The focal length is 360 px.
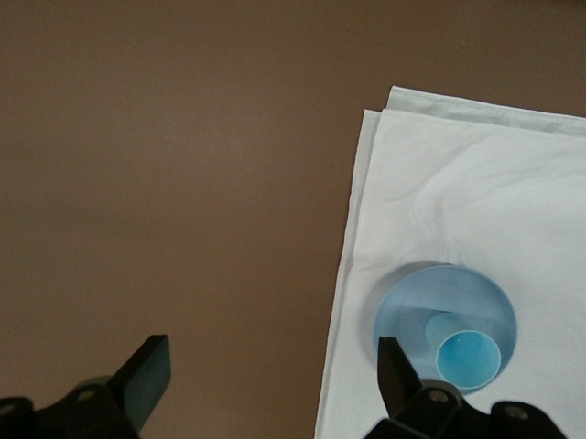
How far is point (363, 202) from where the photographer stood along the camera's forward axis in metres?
0.50

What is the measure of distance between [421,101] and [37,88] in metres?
0.55

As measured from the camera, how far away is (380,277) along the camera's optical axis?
0.51 meters

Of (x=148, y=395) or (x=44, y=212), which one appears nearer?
(x=148, y=395)

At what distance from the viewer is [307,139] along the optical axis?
49.6 cm

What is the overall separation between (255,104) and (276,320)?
1.035 ft

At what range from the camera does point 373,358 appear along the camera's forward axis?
1.728ft

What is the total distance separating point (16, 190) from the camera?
0.54 meters

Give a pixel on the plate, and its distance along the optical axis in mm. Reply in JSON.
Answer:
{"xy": [431, 292], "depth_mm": 503}

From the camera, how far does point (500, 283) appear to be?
19.66 inches

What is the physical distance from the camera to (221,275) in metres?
0.53

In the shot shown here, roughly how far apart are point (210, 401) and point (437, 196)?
46.5cm

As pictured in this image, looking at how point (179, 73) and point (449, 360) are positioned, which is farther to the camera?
point (179, 73)

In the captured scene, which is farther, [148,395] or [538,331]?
[538,331]

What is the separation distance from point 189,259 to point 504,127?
47.9 cm

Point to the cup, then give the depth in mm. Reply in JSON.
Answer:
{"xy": [466, 355], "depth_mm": 463}

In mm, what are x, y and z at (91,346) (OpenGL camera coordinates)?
(-326, -196, -561)

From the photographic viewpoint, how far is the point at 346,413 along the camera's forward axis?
54.1 cm

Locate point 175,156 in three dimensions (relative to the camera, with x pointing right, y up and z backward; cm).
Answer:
(-17.5, 9.7, -51.3)
